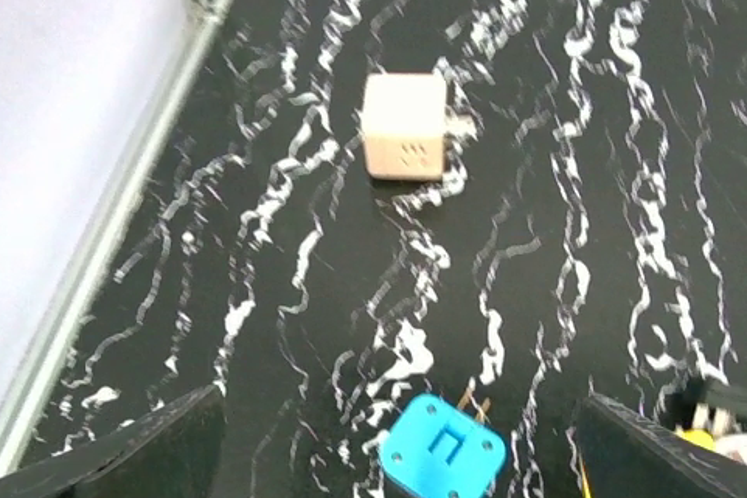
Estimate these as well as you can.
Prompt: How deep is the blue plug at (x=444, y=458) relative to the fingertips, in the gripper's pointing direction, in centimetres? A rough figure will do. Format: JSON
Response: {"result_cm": 9}

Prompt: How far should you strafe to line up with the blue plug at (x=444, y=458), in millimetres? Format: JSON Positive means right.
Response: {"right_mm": 21}

